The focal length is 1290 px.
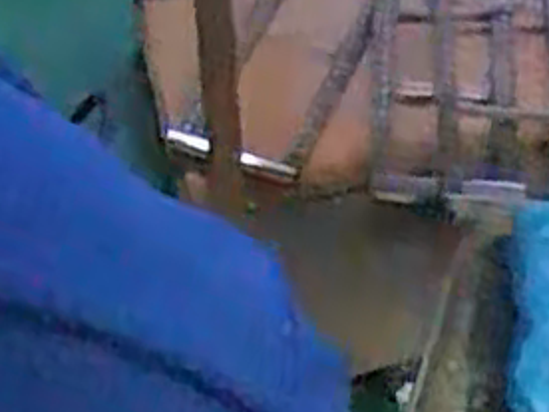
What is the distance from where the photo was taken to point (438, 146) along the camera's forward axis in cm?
180.5

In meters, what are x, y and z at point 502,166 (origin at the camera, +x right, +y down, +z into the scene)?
(0.314, -0.055, 1.756)

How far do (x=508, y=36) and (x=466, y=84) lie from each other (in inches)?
3.52

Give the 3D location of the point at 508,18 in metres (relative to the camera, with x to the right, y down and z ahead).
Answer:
(0.328, -0.262, 1.787)

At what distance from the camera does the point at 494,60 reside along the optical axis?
1777 mm

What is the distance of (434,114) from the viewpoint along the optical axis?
1.798 metres

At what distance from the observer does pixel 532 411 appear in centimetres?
110.4

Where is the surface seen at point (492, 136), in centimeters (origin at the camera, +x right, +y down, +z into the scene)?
(30.2, -9.6, 176.6)

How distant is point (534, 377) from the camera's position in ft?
3.626

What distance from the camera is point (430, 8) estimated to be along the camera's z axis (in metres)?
1.821

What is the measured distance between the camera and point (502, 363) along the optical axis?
3.808 feet

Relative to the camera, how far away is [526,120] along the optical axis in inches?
68.94

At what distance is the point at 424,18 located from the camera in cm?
182.2

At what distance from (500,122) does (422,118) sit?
109 mm
